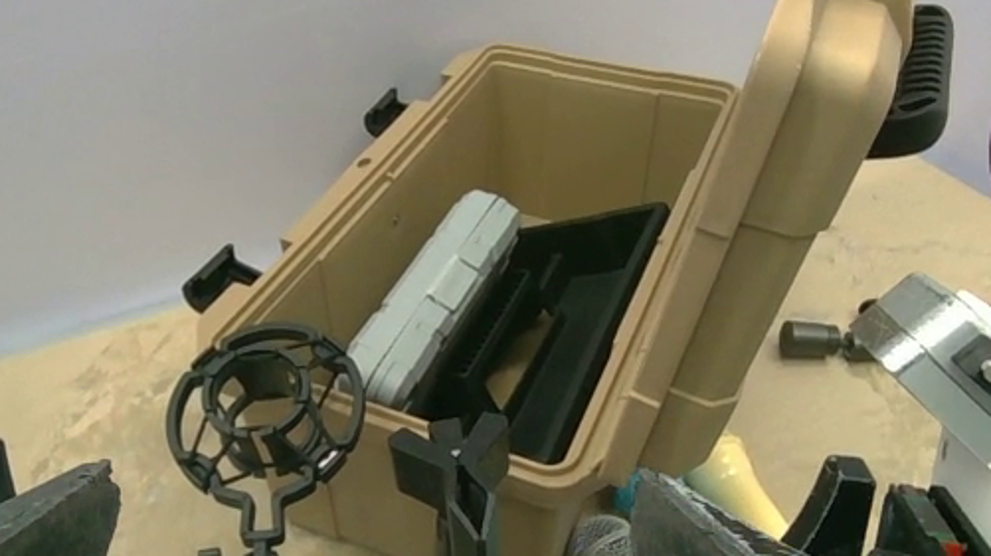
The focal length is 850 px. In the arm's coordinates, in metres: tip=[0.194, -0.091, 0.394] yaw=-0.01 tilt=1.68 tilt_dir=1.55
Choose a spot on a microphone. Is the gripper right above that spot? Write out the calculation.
Microphone: pixel (602, 551)
Spot straight below the gripper: below the image
Error right in the image: about 0.104 m
Error up in the image: about 0.213 m
Image right, in the arm's axes = (cos(yaw), sin(yaw)) = (cos(-0.01), sin(-0.01)) = (1.000, -0.010)
Image up, in the arm's axes = (-sin(yaw), cos(yaw)) = (0.010, 1.000)
Move = error right * image right + error up * image up = 0.104 * (1.000, -0.010) + 0.213 * (0.010, 1.000) = (0.106, 0.212) m
Goal = tip + move = (0.194, -0.091) + (0.106, 0.212) = (0.300, 0.121) m
Distance to move = sqrt(0.106^2 + 0.212^2) = 0.237 m
Lined up (within 0.02 m)? 0.237 >= 0.02, so no
